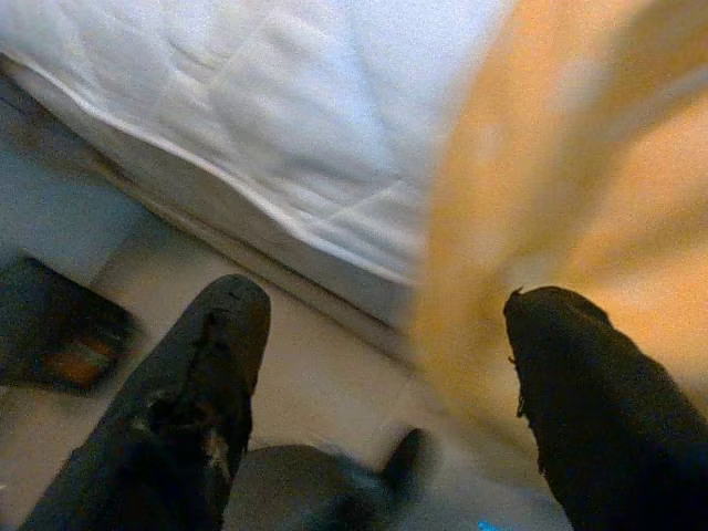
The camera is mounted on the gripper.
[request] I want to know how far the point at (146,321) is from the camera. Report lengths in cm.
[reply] 94.9cm
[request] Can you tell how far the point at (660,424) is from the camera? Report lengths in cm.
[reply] 6.1cm
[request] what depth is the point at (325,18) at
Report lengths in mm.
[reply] 206mm
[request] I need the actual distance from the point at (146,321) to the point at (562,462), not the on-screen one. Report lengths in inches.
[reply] 39.4in
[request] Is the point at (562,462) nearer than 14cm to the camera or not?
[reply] yep
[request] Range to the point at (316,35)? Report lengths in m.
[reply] 0.208m
